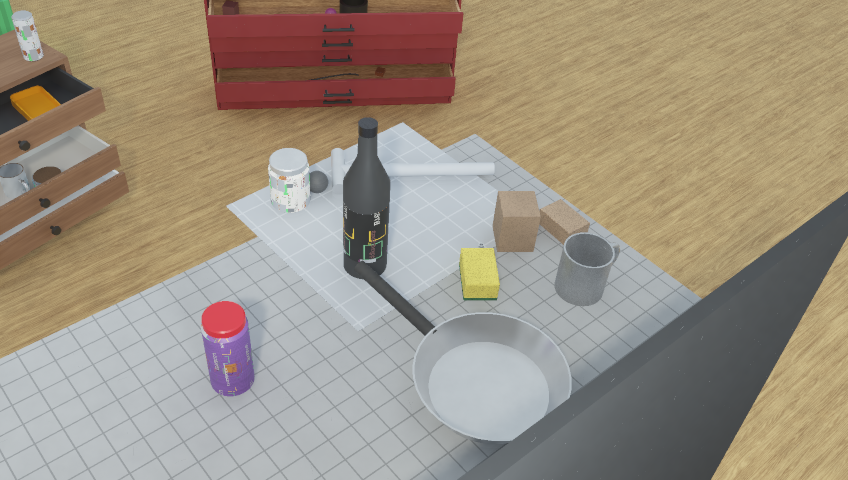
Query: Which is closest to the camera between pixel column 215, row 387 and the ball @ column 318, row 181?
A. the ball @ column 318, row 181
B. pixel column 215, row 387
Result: B
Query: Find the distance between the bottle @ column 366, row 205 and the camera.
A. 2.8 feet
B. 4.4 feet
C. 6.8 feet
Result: B
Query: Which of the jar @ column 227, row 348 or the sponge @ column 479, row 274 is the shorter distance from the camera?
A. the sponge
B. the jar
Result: B
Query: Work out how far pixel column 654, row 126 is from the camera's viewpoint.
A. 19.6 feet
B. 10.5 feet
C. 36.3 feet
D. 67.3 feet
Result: B
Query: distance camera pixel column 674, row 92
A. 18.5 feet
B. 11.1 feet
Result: B
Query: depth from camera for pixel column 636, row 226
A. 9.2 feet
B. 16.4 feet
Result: A
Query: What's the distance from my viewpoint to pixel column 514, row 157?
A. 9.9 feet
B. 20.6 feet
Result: A
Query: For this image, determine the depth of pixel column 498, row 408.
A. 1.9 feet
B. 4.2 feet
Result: B
